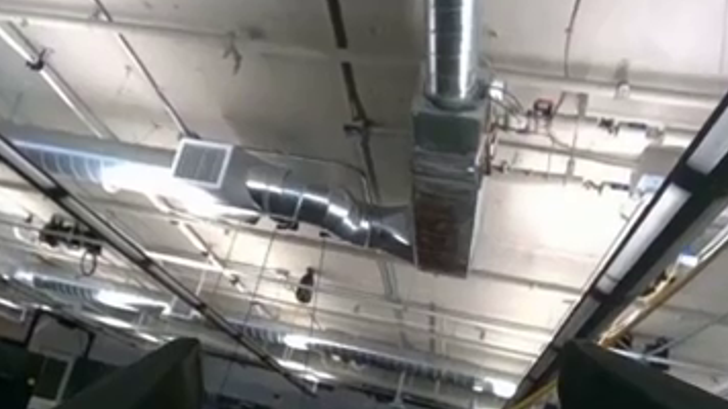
- is the point at (x=589, y=275) closer than 2 m to the camera
Answer yes or no.
- No.
- Length of the straight line joining the point at (x=475, y=156) and the point at (x=589, y=275)?
- About 1.48 m.
- In this image, which is closer: the point at (x=187, y=29) or the point at (x=469, y=101)?
- The point at (x=469, y=101).
- How far are the point at (x=655, y=252) and the point at (x=187, y=29) from each other?
- About 2.17 m.
- How far into the scene is the point at (x=475, y=156), counting from the camera?
- About 2.67 m.
- How far back from the lens is the point at (x=350, y=164)?
- About 3.77 m.
- How far does the point at (x=655, y=252) lie from the point of view of this shot?
- About 2.32 m.
- From the camera, how far is the point at (x=346, y=64)?
- About 3.01 m.
